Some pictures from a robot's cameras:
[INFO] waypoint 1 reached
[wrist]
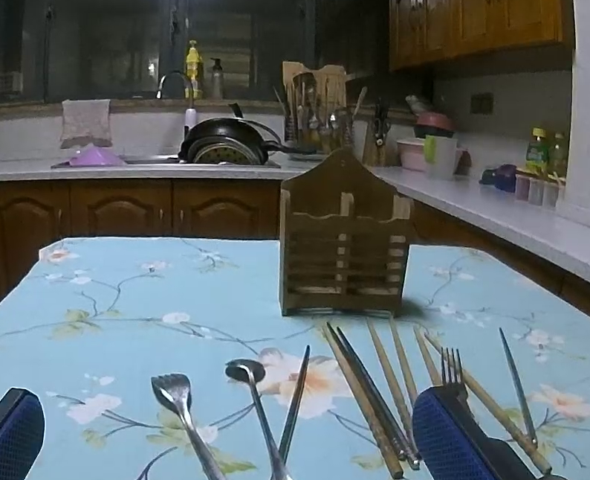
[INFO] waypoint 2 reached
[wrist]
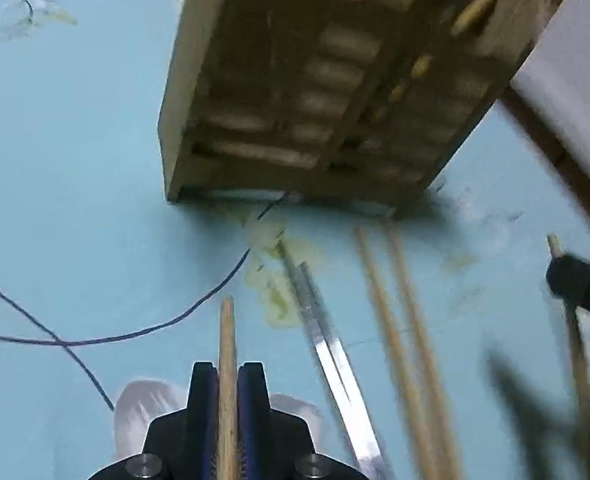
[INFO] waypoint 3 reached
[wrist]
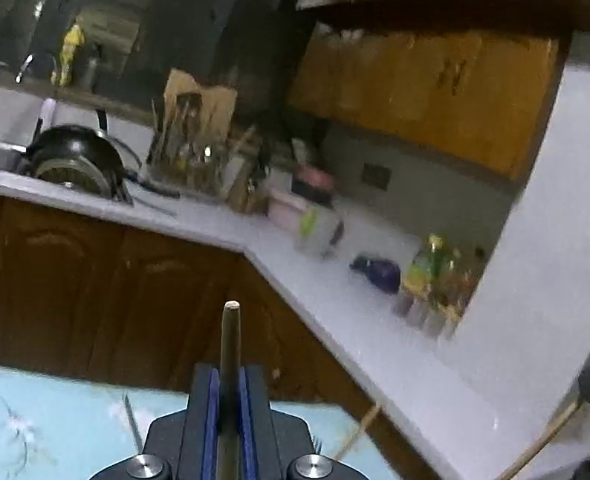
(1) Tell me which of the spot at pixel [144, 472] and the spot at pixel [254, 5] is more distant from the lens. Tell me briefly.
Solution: The spot at pixel [254, 5], by depth.
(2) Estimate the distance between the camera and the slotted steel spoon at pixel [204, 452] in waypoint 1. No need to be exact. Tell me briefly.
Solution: Depth: 291 mm.
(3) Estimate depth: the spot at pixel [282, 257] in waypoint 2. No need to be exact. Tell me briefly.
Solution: The depth is 243 mm.
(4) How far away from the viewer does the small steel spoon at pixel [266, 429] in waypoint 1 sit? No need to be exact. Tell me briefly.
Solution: Roughly 323 mm from the viewpoint.
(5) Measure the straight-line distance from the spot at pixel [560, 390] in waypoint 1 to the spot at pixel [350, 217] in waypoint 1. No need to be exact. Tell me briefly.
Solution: It comes to 284 mm.
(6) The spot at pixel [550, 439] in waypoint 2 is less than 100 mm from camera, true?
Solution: No.
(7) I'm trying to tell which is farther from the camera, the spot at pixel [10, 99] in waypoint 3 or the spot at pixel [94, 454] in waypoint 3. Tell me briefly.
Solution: Probably the spot at pixel [10, 99] in waypoint 3.
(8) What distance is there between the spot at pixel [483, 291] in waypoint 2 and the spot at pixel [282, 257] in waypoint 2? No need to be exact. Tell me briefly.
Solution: Roughly 147 mm.
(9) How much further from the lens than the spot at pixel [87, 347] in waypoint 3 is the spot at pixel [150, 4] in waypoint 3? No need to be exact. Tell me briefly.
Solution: Estimated 375 mm.
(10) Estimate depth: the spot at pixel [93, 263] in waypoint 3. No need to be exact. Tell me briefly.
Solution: About 1106 mm.
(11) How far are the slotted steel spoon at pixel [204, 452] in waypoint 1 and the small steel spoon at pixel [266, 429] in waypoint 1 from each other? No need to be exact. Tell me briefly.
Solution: About 52 mm, straight-line.
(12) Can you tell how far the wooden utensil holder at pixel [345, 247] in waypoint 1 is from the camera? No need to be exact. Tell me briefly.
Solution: It's about 517 mm away.
